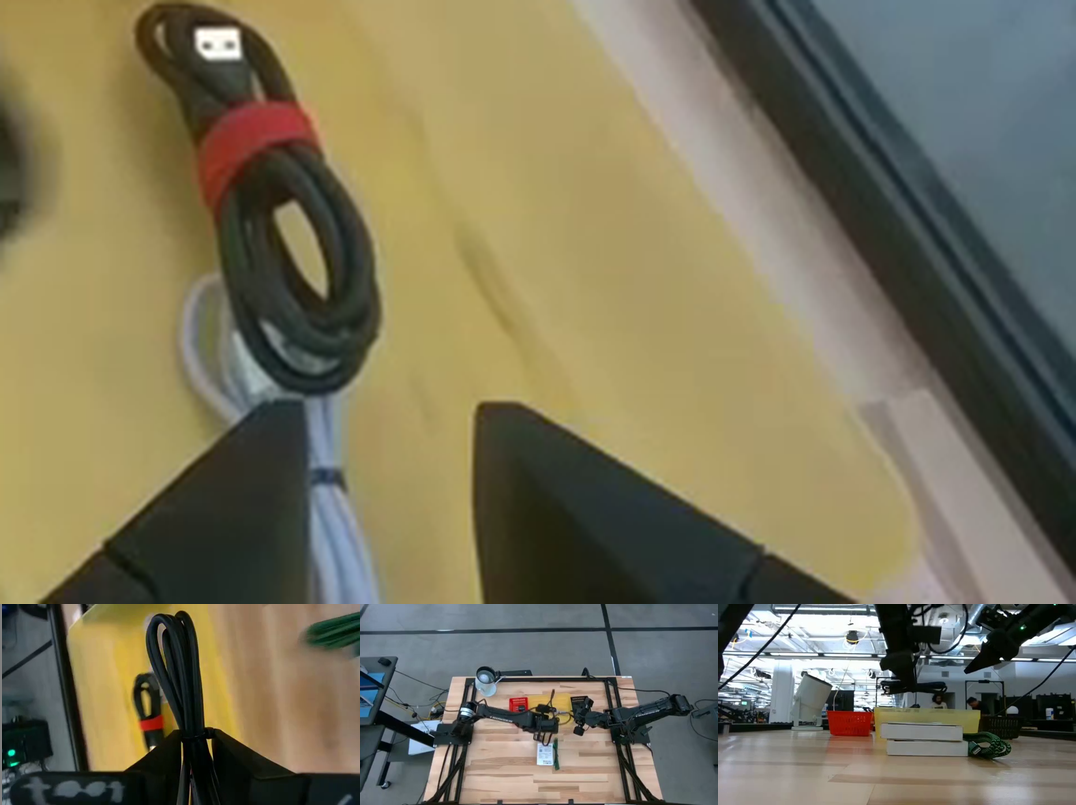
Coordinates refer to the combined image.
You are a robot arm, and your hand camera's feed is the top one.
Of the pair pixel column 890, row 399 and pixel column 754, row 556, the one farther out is pixel column 890, row 399.
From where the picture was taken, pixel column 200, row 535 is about 0.075 meters away.
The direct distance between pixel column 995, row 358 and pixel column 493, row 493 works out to 0.345 meters.
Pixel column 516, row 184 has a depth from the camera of 0.348 meters.
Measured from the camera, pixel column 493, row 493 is 0.099 meters away.
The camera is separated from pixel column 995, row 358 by 0.414 meters.
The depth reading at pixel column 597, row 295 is 0.336 meters.
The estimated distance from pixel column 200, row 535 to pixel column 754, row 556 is 0.035 meters.
